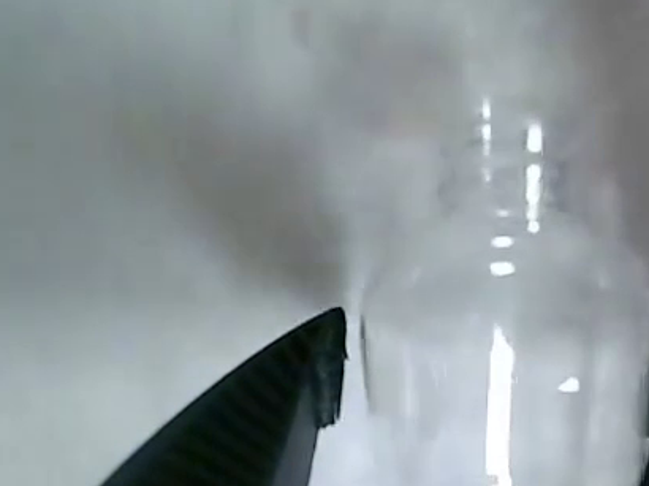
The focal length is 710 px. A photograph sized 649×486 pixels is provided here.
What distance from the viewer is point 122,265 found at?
0.493 feet

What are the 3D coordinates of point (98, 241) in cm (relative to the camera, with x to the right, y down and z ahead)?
(-4.5, 0.0, 14.9)

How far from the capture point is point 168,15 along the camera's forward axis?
13.4 centimetres

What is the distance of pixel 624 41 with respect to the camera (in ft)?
0.431

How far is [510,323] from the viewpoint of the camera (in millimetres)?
139

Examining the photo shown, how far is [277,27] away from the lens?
134mm

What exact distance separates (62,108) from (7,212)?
2.5 centimetres

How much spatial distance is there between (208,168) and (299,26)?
0.107ft

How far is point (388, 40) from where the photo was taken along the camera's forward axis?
134 mm

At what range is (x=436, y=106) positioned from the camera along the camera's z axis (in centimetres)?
13.9

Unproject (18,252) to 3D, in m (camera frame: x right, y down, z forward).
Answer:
(-0.061, 0.002, 0.151)

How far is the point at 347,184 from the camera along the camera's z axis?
0.475 ft

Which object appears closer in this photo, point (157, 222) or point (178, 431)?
point (178, 431)

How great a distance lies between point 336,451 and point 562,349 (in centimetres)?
5.3

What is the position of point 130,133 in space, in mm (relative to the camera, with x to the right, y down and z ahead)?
(-36, -21, 141)

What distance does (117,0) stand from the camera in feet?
0.440

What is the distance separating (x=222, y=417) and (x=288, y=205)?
50 mm

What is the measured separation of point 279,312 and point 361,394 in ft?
0.081

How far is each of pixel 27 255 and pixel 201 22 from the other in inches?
2.32
